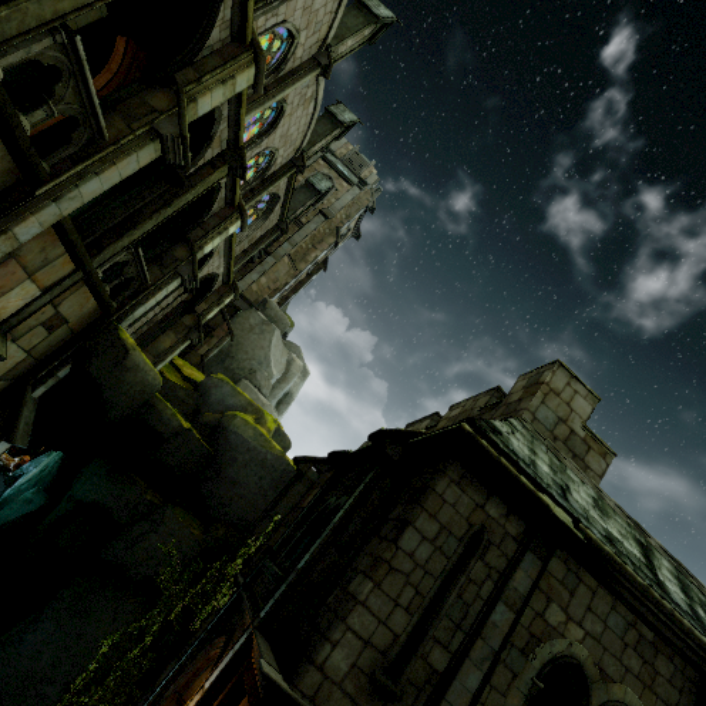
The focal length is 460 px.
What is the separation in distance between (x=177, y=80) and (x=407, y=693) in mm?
11729

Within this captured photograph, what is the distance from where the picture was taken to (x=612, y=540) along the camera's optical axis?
7700mm

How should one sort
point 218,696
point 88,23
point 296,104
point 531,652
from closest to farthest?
1. point 531,652
2. point 218,696
3. point 88,23
4. point 296,104

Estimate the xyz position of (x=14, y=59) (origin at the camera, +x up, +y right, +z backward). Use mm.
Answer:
(4060, -4694, -6640)

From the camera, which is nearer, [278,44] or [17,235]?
[17,235]

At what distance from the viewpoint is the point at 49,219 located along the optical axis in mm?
8617

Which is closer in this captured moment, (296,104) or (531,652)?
(531,652)

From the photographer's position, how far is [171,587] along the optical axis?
15.2m

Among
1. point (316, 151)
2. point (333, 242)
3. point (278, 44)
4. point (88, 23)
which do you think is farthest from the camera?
point (333, 242)

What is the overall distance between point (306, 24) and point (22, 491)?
21.9m

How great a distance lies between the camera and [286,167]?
963 inches

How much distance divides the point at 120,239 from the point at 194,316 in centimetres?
901

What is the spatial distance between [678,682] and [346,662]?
17.7 feet

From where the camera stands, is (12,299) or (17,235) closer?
(17,235)

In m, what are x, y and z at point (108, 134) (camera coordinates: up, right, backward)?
(4.12, -4.64, -8.98)

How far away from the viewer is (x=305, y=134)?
23996 mm

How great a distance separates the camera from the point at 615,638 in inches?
265

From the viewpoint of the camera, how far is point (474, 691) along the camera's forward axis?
5.95m

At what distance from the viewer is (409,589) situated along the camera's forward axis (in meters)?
6.24

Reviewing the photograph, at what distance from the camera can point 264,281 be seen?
32337mm

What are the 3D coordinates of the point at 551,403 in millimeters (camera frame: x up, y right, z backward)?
(-1106, 4245, -9604)

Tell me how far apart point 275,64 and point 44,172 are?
41.6 ft

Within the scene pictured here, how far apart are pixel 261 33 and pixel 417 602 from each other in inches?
684
